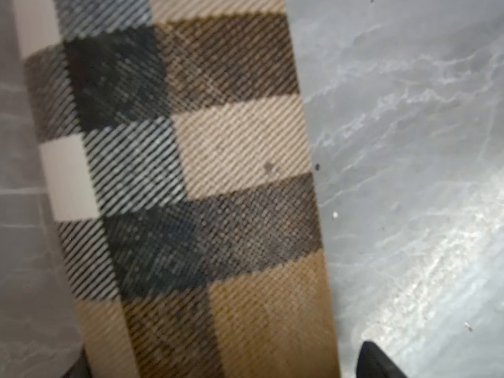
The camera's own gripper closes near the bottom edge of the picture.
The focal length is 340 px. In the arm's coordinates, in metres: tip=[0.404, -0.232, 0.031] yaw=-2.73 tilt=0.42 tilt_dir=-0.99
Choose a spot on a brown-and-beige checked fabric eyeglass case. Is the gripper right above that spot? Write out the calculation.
Brown-and-beige checked fabric eyeglass case: pixel (182, 148)
Going straight down, the gripper lands at: (239, 334)
Error right in the image ≈ -0.008 m
Error up in the image ≈ 0.057 m
Image right, in the arm's axes = (cos(yaw), sin(yaw)) = (cos(-2.73), sin(-2.73)) = (-0.916, -0.400)
Image up, in the arm's axes = (-sin(yaw), cos(yaw)) = (0.400, -0.916)
Move = error right × image right + error up × image up = -0.008 × (-0.916, -0.400) + 0.057 × (0.400, -0.916) = (0.030, -0.049) m
Goal = tip + move = (0.404, -0.232) + (0.030, -0.049) = (0.434, -0.281) m
Distance to move = √(0.030² + (-0.049)²) = 0.057 m
Lined up (within 0.02 m)? 0.057 ≥ 0.02, so no
